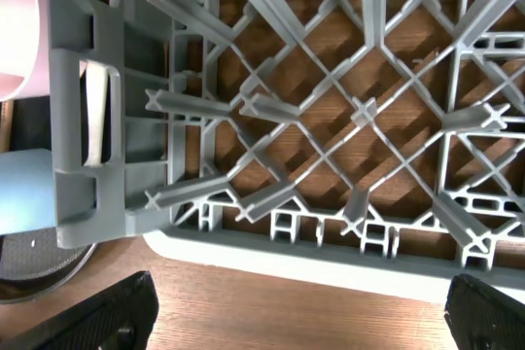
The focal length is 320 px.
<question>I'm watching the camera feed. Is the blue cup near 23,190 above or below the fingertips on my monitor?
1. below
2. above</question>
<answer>2</answer>
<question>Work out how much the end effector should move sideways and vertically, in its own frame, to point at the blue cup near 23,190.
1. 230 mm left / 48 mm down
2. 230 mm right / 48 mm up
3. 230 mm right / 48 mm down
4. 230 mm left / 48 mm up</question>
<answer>1</answer>
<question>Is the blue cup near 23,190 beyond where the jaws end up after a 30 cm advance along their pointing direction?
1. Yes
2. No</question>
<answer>2</answer>
